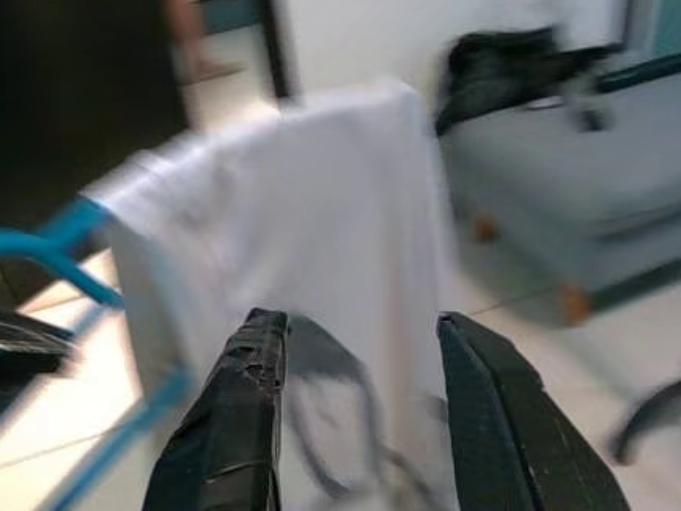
1. Guess how far pixel (228, 459) is from the lens. [millimeters]
72 millimetres from the camera.
2. Camera-to-pixel (634, 459) range, in millimeters?
Maybe 941 millimetres.
3. For this image, determine the depth of pixel (269, 354). [millimeters]
Maybe 94 millimetres.
4. How much distance lies between pixel (499, 422) and pixel (442, 329), point to point, in millimeters?
Close to 28 millimetres.
5. What's the z-distance of pixel (442, 329) from the camera, in millimeters?
Somewhere near 106 millimetres.
6. How far does pixel (494, 408) lie from the point of view of this shot, in millimeters?
The depth is 81 millimetres.
7. Could you work out the distance between pixel (494, 408) and pixel (634, 459), in millimeters?
It comes to 989 millimetres.
8. What's the camera depth reading for pixel (573, 500), in millimeters?
Its depth is about 69 millimetres.
